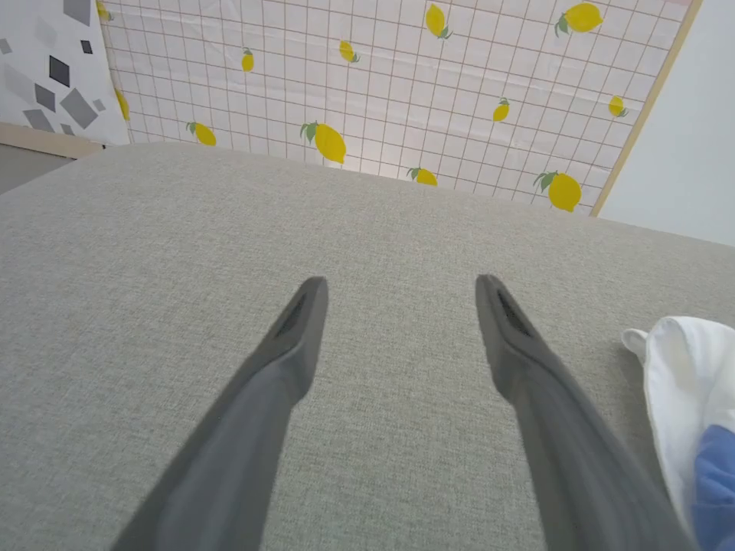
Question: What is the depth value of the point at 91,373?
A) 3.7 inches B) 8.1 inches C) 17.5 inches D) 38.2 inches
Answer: B)

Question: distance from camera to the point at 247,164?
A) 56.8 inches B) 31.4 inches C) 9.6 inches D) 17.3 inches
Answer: D)

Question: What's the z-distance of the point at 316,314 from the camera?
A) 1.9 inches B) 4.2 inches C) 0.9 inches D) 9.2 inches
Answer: B)

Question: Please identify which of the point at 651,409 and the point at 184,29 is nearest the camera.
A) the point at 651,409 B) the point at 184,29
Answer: A)

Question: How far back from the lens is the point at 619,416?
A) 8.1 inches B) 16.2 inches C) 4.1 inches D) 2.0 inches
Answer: A)

